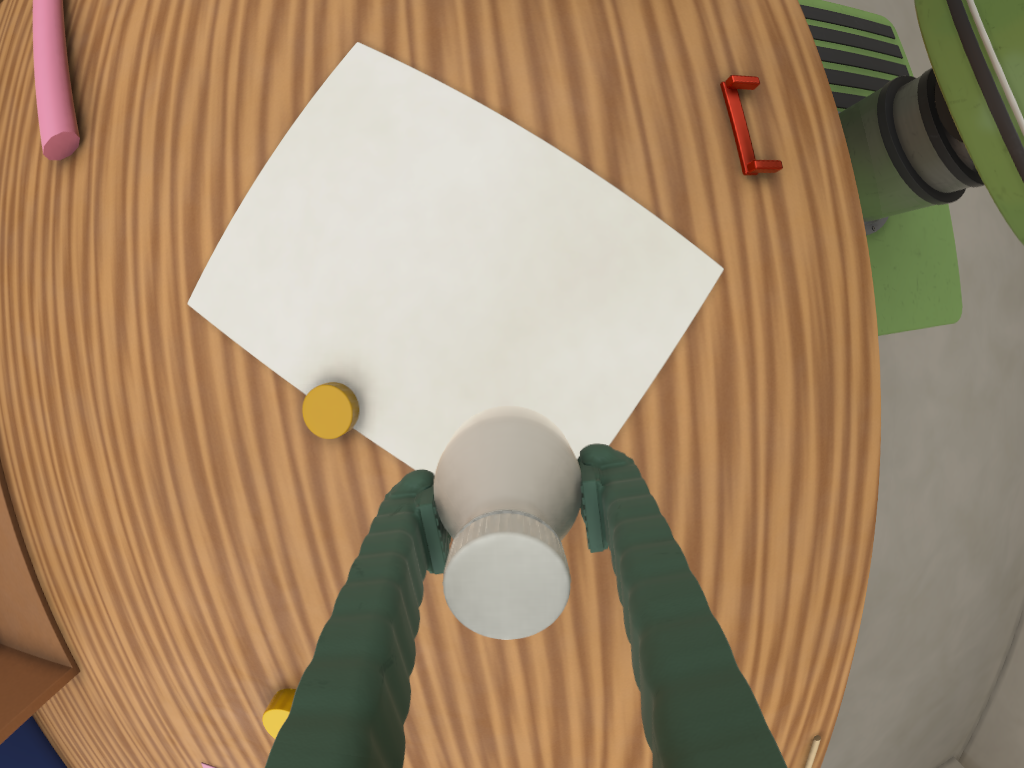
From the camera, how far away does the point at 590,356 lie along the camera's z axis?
35.1 cm

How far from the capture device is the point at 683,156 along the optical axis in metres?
0.337

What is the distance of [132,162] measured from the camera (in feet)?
1.074

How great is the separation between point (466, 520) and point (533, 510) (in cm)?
2.2

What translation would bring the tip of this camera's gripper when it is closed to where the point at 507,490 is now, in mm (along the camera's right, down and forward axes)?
(-2, -21, -72)

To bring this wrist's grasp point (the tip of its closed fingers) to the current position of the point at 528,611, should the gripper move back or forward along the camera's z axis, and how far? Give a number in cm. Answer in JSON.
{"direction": "back", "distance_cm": 10.6}

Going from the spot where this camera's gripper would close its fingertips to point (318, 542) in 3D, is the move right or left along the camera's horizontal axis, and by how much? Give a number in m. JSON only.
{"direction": "left", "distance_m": 0.160}

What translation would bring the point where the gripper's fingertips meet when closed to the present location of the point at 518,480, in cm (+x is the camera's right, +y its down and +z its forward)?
(0.2, -2.4, -6.6)

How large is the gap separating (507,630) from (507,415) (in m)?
0.098

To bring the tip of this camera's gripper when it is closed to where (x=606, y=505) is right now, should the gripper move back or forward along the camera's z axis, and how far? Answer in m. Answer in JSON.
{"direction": "back", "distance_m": 0.050}

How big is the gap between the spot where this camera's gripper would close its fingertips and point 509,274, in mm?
178

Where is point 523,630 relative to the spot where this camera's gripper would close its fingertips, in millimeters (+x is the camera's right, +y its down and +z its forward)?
(3, 11, -106)

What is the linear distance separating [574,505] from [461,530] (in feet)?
0.207

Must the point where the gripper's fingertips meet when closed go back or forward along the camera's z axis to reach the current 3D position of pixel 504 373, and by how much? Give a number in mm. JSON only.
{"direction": "forward", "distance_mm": 125}

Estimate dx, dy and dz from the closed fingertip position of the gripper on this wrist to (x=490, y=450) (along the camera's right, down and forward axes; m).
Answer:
(-0.008, -0.031, -0.049)

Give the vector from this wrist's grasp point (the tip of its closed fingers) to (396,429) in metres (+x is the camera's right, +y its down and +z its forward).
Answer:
(-0.086, -0.022, 0.128)

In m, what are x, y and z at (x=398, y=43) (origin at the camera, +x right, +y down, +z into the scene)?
(-0.092, -0.276, 0.323)

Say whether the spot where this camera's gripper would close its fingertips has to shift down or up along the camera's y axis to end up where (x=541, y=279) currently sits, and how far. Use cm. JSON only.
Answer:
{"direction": "up", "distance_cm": 13.1}

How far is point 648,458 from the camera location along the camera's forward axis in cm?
36.4

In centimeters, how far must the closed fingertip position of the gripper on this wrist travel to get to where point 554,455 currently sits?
5.3
